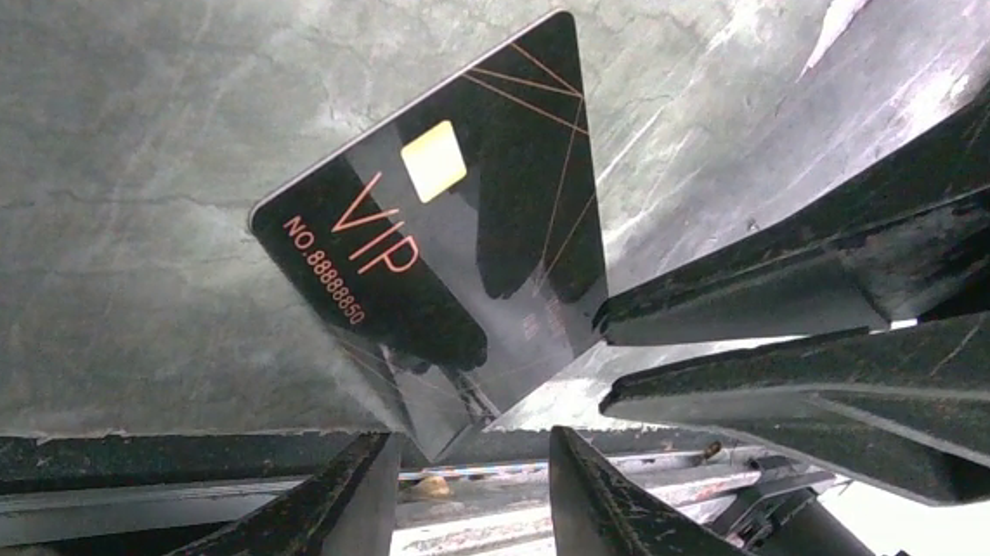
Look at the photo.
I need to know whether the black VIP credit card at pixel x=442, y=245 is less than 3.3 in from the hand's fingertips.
yes
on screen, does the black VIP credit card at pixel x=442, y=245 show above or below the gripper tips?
above
